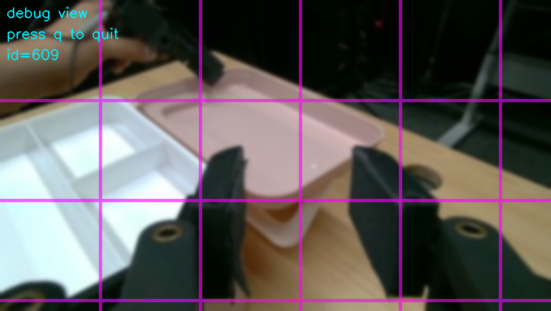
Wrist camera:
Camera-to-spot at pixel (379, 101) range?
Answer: 75.3 in
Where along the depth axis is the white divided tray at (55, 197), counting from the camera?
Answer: 9.9 in
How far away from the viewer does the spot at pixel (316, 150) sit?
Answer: 12.8 in
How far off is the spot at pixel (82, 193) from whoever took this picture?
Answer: 9.5 in
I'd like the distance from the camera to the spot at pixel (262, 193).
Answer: 9.4 in
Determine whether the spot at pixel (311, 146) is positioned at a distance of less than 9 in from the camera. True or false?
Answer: false
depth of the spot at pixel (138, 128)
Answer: 12.1 in
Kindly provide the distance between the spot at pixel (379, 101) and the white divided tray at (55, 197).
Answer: 72.9 in
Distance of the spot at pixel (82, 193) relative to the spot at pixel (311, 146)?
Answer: 7.7 in
